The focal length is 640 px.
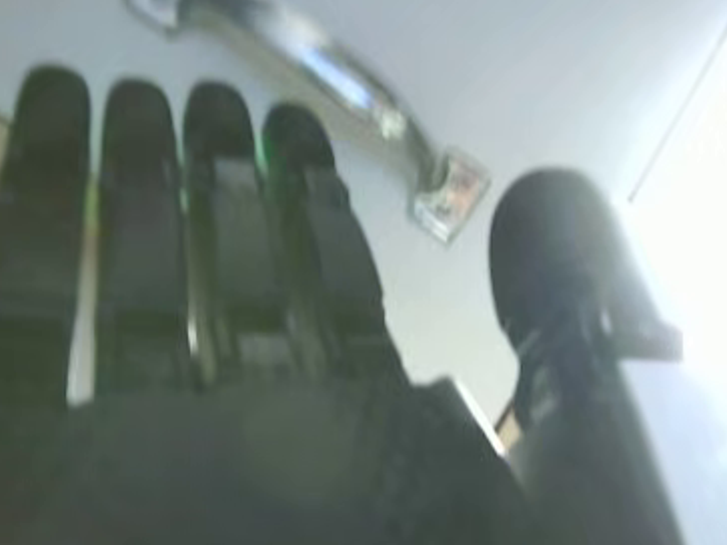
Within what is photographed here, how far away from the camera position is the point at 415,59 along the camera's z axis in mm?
236

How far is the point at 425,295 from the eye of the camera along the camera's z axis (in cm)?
23.3

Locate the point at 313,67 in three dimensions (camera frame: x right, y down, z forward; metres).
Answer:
(-0.016, -0.064, 0.204)

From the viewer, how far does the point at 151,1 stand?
0.212 m

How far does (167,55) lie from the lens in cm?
21.4

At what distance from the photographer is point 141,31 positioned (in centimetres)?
21.3

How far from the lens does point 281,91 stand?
21.7cm

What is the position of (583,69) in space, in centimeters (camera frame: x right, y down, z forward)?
(8.7, -8.0, 25.2)

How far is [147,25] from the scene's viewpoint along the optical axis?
21.4 cm

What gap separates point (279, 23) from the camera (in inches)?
7.85

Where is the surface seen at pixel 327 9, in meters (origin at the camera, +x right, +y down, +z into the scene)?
(-0.013, -0.093, 0.229)

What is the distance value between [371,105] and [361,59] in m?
0.028

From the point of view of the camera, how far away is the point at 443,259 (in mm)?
235
